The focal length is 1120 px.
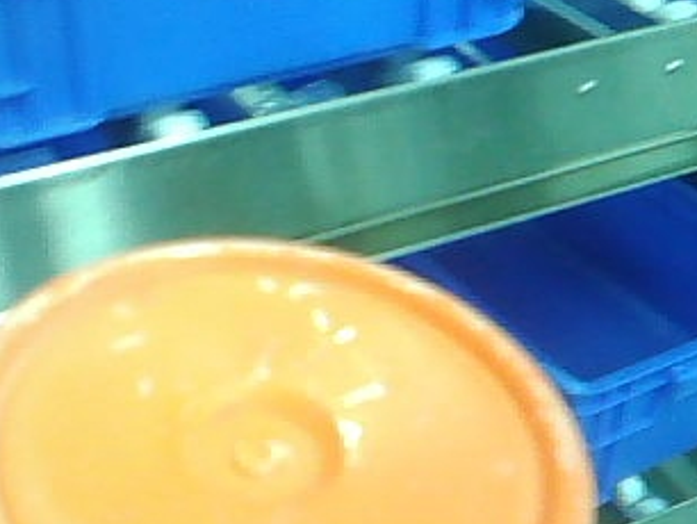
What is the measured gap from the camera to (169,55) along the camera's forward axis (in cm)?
56.0

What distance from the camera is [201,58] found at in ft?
1.878

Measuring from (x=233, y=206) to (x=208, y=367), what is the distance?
42.9 cm

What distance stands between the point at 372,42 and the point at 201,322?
1.817 feet

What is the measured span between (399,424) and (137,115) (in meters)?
0.509

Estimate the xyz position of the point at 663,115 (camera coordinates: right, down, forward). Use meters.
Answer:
(0.169, -0.080, 0.643)

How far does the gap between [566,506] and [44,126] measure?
504mm

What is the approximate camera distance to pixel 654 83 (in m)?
0.627

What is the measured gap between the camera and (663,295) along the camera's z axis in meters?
1.104

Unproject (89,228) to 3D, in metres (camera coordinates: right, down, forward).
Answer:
(-0.112, -0.015, 0.481)

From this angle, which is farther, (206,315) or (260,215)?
(260,215)

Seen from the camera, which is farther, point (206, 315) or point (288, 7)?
point (288, 7)

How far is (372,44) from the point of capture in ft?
2.076

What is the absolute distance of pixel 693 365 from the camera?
1022mm

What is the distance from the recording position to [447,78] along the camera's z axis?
0.555 meters

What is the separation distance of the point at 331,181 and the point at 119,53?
0.122 metres

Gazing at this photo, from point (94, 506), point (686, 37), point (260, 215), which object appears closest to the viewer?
point (94, 506)

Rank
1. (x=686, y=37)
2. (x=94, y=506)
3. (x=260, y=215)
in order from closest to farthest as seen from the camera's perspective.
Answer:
(x=94, y=506) < (x=260, y=215) < (x=686, y=37)

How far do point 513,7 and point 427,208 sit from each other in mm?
167

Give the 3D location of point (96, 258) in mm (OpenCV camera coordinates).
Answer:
(-108, -2, 478)

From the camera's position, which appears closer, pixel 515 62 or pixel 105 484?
pixel 105 484

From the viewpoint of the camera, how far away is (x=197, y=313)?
9.3 cm

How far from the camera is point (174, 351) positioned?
0.090m
